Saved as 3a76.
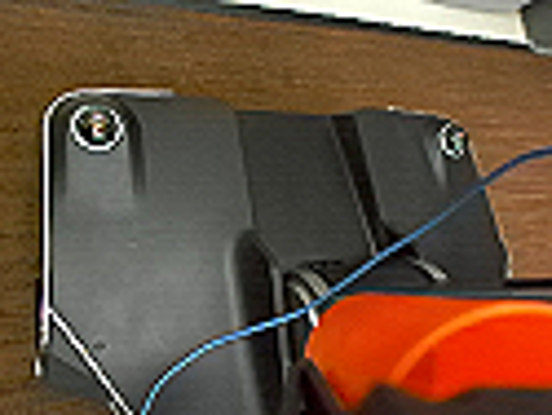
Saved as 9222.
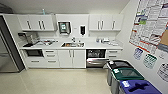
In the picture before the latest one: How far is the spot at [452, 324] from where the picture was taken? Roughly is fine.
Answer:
14 cm
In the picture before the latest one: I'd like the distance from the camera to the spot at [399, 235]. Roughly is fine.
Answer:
58 cm
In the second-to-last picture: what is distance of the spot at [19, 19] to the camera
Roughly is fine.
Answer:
63 cm
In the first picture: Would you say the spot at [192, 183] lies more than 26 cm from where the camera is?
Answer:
yes
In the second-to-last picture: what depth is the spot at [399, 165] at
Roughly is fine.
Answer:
62 cm
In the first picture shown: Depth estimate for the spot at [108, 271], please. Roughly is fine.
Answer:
41 cm
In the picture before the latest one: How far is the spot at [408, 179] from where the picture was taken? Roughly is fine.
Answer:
62 cm
